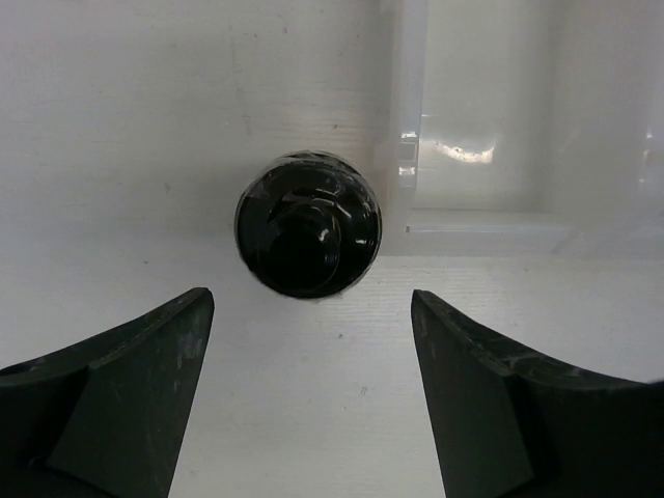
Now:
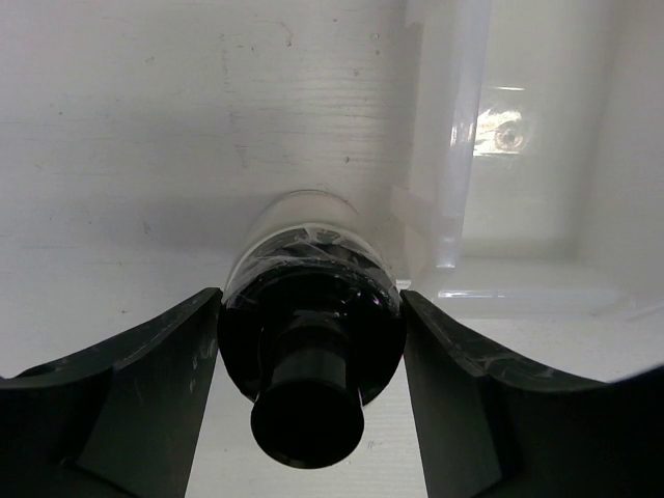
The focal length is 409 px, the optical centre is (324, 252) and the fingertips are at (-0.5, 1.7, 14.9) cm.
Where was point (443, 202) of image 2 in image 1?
[400, 132]
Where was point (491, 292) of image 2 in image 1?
[456, 227]
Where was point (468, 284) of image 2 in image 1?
[434, 220]
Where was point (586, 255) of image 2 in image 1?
[547, 203]
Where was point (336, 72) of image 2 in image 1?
[324, 53]
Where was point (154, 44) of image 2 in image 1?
[177, 34]
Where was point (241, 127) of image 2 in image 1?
[246, 100]
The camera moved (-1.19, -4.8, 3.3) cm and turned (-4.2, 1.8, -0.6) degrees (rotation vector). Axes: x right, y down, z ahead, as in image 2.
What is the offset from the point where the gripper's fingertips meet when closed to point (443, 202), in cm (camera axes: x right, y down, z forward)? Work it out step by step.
Match in image 1: (400, 132)
Lens distortion: small
Corrected for the turn = (400, 132) rotated by (4.2, -1.8, 0.6) degrees = (390, 100)
Parallax in y = 100 − 202 = -102 px
Pixels from centre = 100 − 252 = -152 px
Depth = (focal length × move down − pixels from centre × move ahead) / parallax = (409 × (-4.8) − (-152) × 3.3) / (-102) = (-1963.2 − (-501.6)) / (-102) = -1461.6 / (-102) = 14.3 cm
Right of the camera = (x − centre x) × depth / focal length = (443 − 324) × 14.3 / 409 = 4.2 cm
Down from the camera = (y − centre y) × depth / focal length = (202 − 252) × 14.3 / 409 = -1.7 cm
Offset = (right, down, depth) − fingertips = (4.2, -1.7, 14.3) − (-0.5, 1.7, 14.9) = (4.7, -3.4, -0.6) cm
Would the fingertips close on that exact spot? no
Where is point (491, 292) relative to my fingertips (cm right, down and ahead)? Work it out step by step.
Match in image 1: (456, 227)
Lens distortion: small
Corrected for the turn = (456, 227) rotated by (4.2, -1.8, 0.6) degrees = (443, 198)
Parallax in y = 198 − 292 = -94 px
Pixels from centre = 198 − 252 = -54 px
Depth = (focal length × move down − pixels from centre × move ahead) / parallax = (409 × (-4.8) − (-54) × 3.3) / (-94) = (-1963.2 − (-178.2)) / (-94) = -1785 / (-94) = 19.0 cm
Right of the camera = (x − centre x) × depth / focal length = (491 − 324) × 19.0 / 409 = 7.8 cm
Down from the camera = (y − centre y) × depth / focal length = (292 − 252) × 19.0 / 409 = 1.9 cm
Offset = (right, down, depth) − fingertips = (7.8, 1.9, 19.0) − (-0.5, 1.7, 14.9) = (8.3, 0.2, 4.1) cm
Would the fingertips close on that exact spot? no
